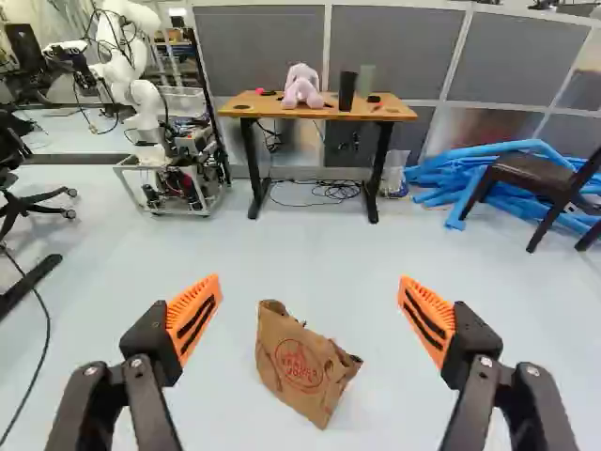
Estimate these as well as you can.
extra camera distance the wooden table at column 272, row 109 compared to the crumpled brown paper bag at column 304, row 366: 0.49 metres.
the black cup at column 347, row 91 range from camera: 1.18 metres.
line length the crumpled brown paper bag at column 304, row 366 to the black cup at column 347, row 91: 1.29 metres.
